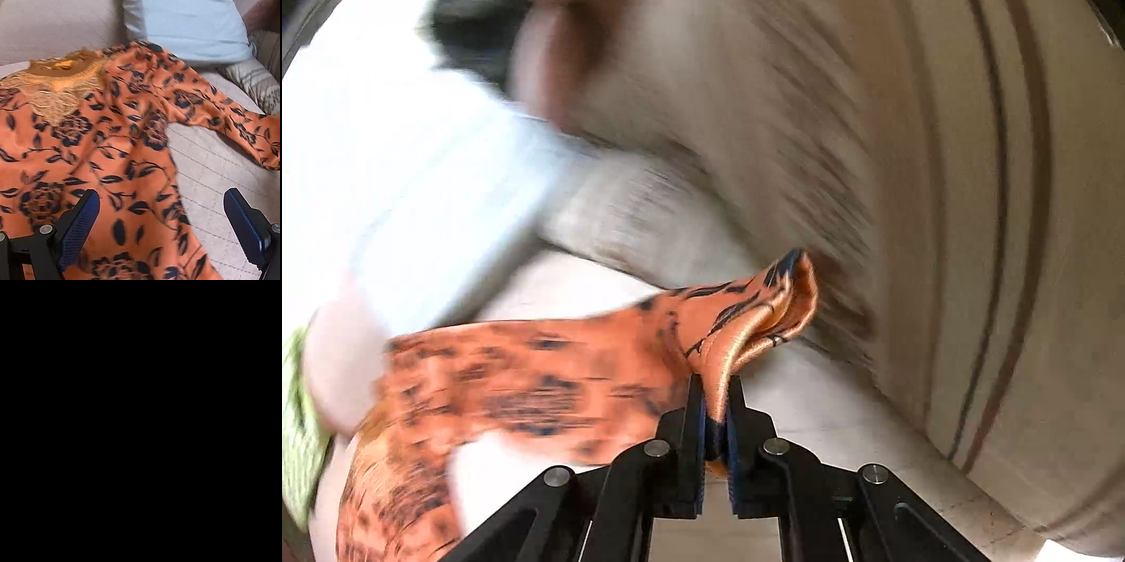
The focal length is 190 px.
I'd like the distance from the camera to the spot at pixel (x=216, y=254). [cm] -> around 20.7 centimeters
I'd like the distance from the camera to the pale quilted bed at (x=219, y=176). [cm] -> around 30.0 centimeters
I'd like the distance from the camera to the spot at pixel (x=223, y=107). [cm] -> around 36.1 centimeters
